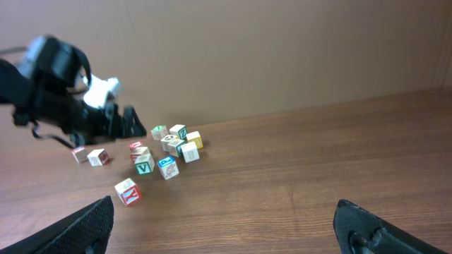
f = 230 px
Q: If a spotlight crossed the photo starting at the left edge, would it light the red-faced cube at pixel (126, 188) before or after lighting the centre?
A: Before
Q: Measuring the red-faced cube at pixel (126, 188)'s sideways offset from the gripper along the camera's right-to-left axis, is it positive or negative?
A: Positive
